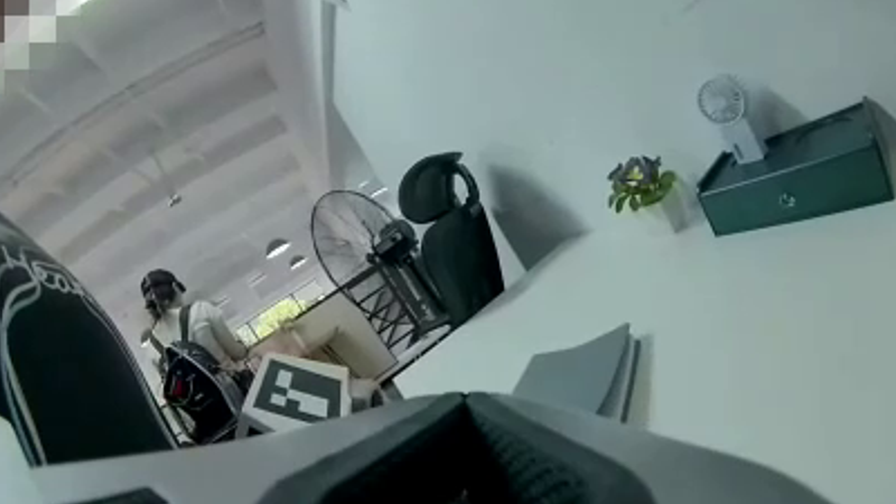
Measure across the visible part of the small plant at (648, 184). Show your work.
True size ≈ 9.9 cm
Edge pixels: (612, 184), (673, 184)
Size in the image = 673 − 612 = 61 px
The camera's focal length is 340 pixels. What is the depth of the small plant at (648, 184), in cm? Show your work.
Distance from the camera = focal length × true size / size in the image = 340 × 9.9 / 61 = 55.2 cm
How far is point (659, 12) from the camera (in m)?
0.444
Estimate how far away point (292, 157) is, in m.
4.084
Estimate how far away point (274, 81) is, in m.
3.358
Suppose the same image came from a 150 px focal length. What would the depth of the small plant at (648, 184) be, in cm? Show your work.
Distance from the camera = focal length × true size / size in the image = 150 × 9.9 / 61 = 24.3 cm
